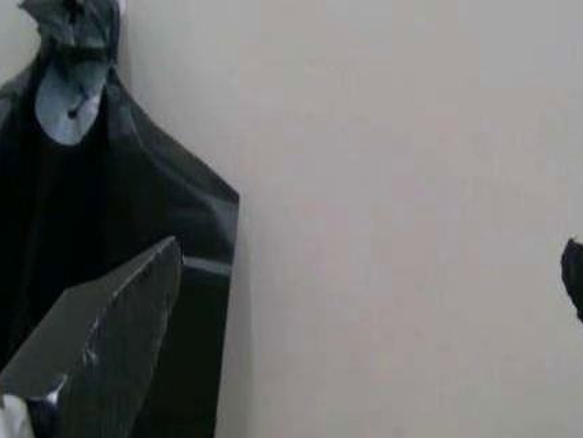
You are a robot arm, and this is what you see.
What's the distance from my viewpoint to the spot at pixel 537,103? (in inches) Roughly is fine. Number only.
15
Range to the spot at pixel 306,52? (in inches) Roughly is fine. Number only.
16
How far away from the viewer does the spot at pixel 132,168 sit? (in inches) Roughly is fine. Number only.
15
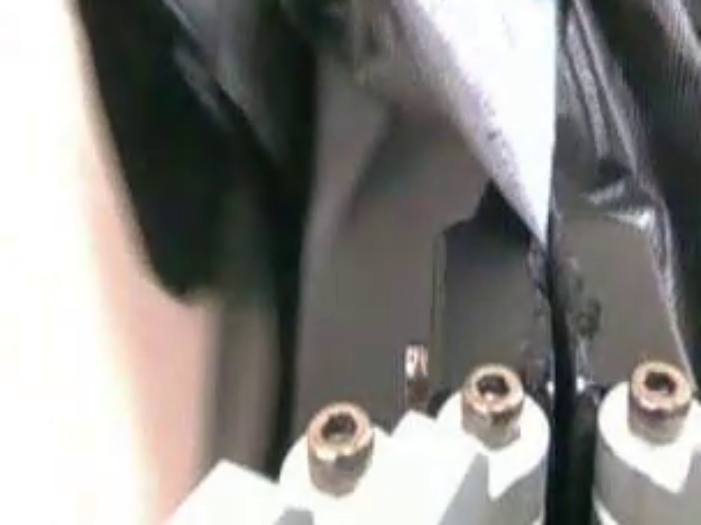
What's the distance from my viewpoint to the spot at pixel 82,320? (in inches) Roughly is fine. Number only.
11
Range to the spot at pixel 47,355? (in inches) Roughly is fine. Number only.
11
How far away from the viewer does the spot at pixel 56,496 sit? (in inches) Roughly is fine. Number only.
11
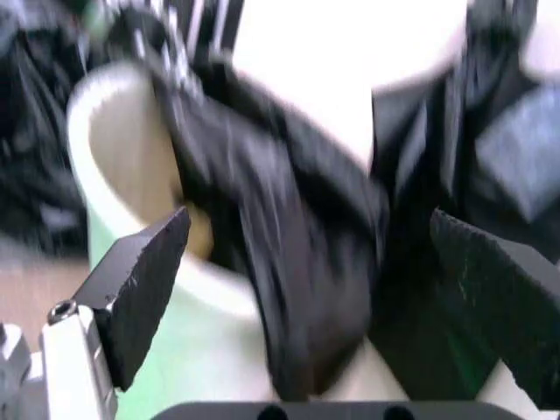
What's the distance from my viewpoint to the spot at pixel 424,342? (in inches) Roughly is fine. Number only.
15
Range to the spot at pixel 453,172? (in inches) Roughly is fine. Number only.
14
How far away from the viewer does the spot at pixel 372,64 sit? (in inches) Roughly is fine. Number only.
19
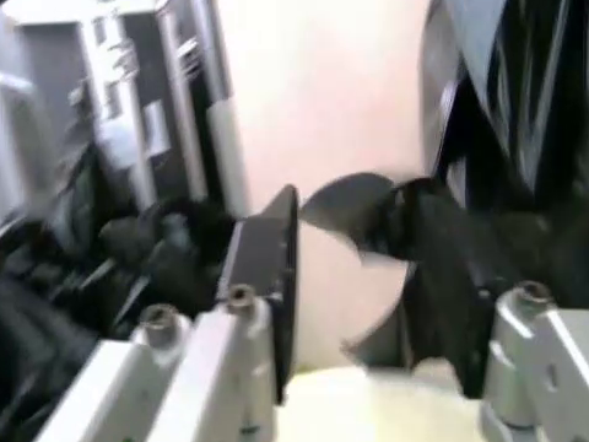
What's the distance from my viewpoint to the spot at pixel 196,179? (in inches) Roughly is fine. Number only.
47
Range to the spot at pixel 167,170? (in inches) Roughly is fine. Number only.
45
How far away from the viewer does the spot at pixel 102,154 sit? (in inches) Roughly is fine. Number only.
42
